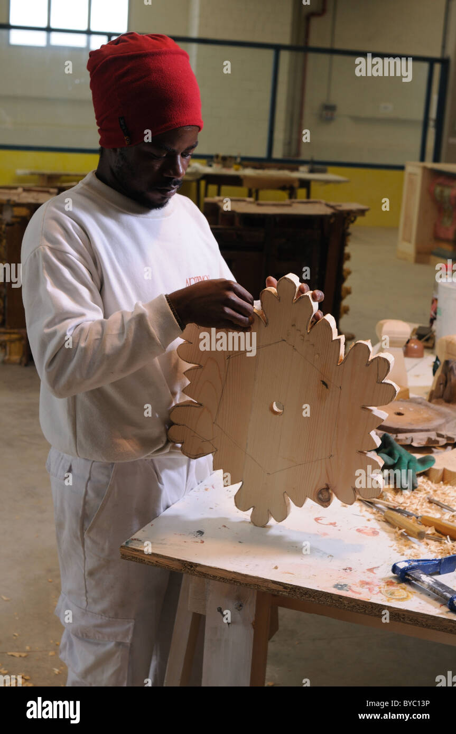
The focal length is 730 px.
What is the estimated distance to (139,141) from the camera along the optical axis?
1.42 metres

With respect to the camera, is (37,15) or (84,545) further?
(37,15)

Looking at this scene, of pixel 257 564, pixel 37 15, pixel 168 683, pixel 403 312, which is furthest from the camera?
pixel 37 15

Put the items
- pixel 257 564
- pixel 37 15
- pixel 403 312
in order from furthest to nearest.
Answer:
pixel 37 15, pixel 403 312, pixel 257 564

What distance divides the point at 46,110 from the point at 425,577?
1025 centimetres

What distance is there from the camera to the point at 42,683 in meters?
2.26

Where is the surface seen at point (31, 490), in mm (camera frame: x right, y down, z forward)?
(-952, 597, 3539)

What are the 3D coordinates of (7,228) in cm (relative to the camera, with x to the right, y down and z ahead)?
(-152, -95, 505)

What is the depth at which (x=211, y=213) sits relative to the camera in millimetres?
6023

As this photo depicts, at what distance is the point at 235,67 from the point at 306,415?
10125 millimetres

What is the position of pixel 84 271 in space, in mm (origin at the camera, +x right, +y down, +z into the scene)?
(-270, -179, 1373)

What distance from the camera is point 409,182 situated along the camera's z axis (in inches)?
383

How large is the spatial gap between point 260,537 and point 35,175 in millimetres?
9610

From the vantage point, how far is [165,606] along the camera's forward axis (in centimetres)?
173

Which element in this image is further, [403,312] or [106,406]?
[403,312]

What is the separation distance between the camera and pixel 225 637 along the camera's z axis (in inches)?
56.8

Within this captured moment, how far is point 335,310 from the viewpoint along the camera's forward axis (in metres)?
5.73

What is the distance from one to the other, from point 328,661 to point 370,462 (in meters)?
1.29

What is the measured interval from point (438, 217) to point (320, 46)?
15.2 feet

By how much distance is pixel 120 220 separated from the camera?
148cm

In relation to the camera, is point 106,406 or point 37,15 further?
point 37,15

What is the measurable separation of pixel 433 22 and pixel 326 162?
2910 millimetres

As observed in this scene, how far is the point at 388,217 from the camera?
12703 mm
